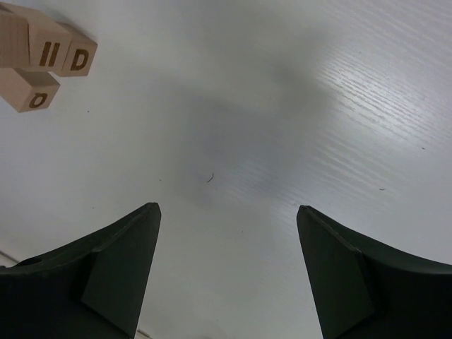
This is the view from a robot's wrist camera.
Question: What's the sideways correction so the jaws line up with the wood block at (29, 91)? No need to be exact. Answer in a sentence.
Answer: With respect to the gripper tips, the lateral displacement of the wood block at (29, 91) is 160 mm left.

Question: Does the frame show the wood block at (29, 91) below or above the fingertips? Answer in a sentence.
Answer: In the frame, the wood block at (29, 91) is above the fingertips.

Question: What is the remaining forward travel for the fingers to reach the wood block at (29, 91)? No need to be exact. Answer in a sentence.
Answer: The gripper's remaining advance to be level with the wood block at (29, 91) is 116 mm.

